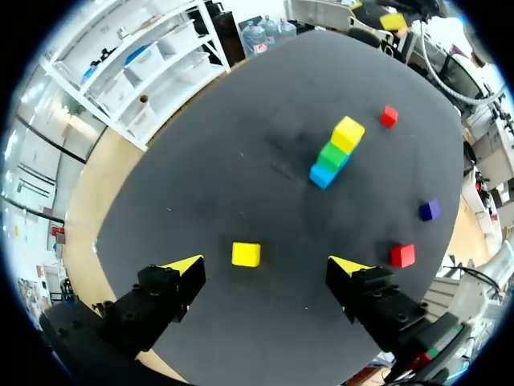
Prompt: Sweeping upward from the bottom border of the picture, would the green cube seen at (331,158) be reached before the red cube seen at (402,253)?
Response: no

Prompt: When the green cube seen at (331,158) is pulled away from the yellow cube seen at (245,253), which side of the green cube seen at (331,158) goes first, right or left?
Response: right

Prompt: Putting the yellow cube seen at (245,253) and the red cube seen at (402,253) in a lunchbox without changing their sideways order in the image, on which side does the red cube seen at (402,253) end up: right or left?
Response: right

